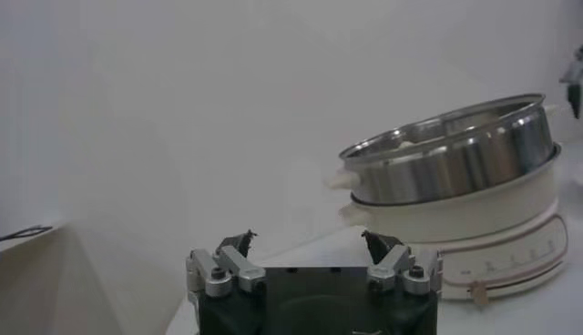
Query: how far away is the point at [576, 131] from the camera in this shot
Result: Around 88.1 centimeters.
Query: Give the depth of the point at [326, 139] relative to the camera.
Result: Around 74.1 centimeters.
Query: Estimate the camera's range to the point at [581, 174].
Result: Around 65.6 centimeters.
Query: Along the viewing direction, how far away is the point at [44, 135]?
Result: Around 63.6 centimeters.
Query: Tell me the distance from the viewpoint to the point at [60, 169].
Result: Around 65.0 centimeters.
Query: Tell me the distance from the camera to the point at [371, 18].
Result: Around 73.1 centimeters.
